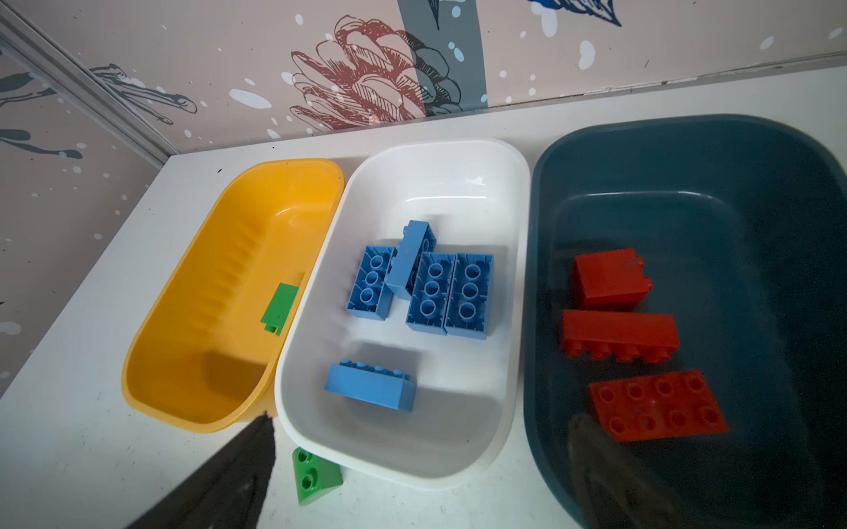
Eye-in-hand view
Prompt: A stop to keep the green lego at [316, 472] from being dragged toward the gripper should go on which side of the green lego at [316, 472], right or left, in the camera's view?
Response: right

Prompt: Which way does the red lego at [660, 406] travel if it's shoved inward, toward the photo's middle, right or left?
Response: left

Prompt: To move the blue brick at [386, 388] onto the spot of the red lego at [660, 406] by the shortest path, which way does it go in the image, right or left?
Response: right

